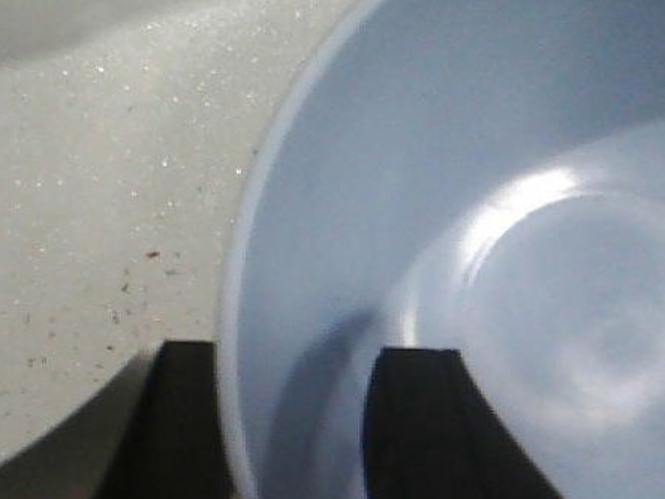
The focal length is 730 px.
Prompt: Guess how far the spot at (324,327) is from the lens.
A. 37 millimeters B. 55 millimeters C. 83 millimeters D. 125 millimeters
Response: D.

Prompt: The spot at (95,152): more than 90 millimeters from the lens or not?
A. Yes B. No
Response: A.

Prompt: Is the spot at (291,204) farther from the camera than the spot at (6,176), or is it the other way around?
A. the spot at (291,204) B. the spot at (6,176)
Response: B.

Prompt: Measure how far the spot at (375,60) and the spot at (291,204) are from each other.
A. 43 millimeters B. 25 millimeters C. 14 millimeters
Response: B.

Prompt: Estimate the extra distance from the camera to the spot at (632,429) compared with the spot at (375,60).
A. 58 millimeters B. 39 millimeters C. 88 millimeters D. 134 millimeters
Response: B.

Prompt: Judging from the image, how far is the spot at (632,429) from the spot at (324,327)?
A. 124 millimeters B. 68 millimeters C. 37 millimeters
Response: B.

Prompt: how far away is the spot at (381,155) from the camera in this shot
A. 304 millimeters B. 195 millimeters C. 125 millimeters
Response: C.

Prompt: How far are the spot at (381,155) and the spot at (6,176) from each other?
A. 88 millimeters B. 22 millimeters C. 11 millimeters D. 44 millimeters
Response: A.

